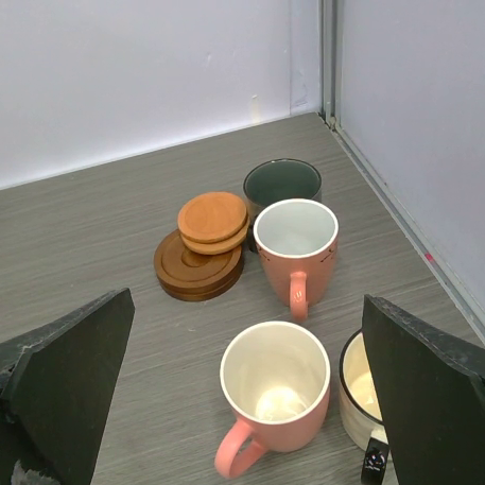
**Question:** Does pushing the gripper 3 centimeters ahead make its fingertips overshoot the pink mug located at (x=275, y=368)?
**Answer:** no

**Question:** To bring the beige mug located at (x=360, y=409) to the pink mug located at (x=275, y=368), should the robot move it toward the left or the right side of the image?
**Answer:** left

